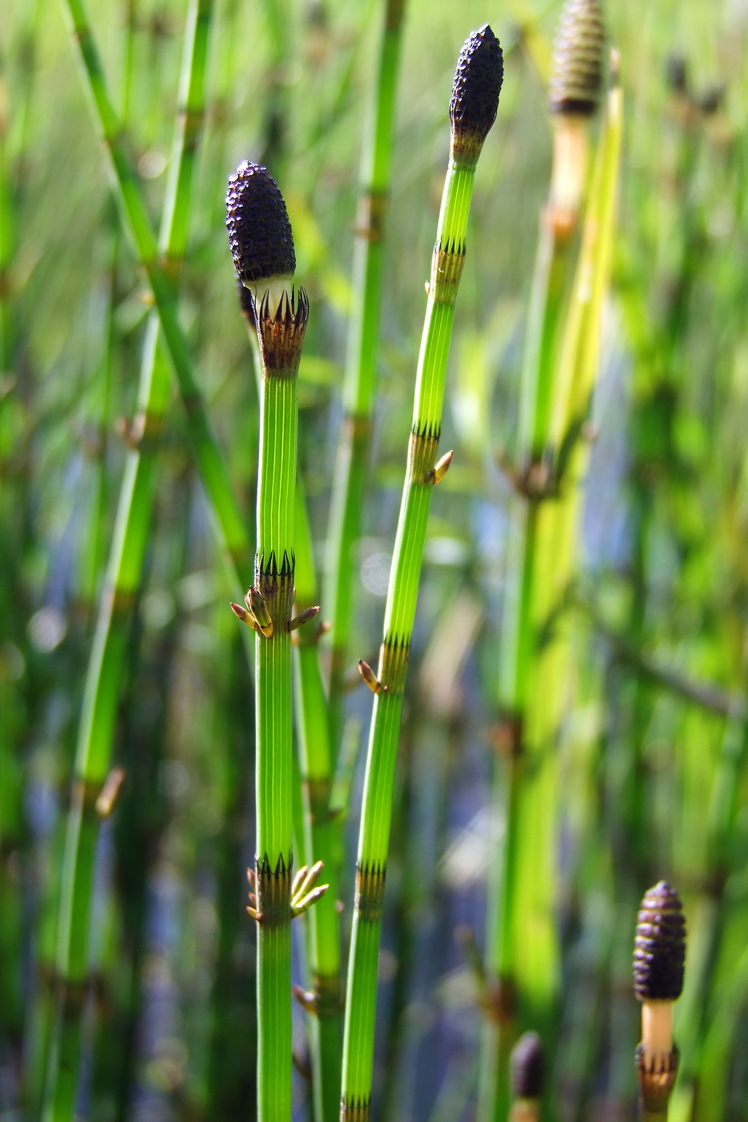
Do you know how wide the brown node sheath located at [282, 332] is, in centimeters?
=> 0.6cm.
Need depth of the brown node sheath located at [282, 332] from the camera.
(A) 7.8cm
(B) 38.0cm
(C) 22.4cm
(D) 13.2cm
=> C
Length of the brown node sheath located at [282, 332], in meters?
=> 0.012m.
